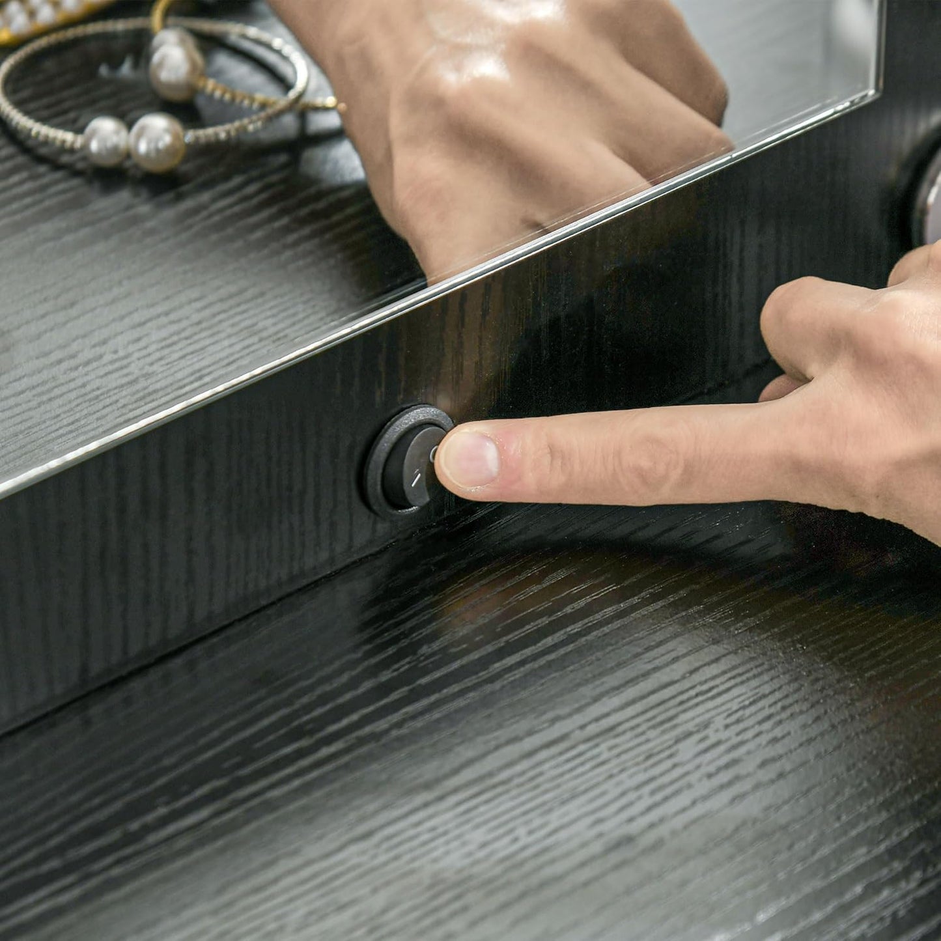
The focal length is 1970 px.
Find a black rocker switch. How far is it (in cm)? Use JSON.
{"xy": [405, 462], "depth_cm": 35.6}
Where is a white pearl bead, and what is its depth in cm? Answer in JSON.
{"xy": [157, 143], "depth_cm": 40.7}
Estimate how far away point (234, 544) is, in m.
0.346
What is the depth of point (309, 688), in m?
0.342
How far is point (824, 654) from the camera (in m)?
0.346
